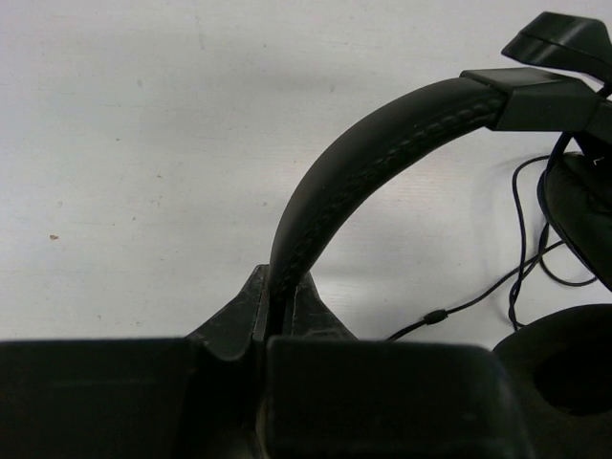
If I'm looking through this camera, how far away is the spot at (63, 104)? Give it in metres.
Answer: 0.320
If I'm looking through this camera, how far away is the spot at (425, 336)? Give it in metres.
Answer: 0.350
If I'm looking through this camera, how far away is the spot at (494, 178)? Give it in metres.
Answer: 0.346
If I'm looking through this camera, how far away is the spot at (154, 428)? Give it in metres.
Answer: 0.037
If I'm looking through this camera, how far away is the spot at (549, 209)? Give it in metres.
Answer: 0.125
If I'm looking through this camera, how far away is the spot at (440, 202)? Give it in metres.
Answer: 0.344
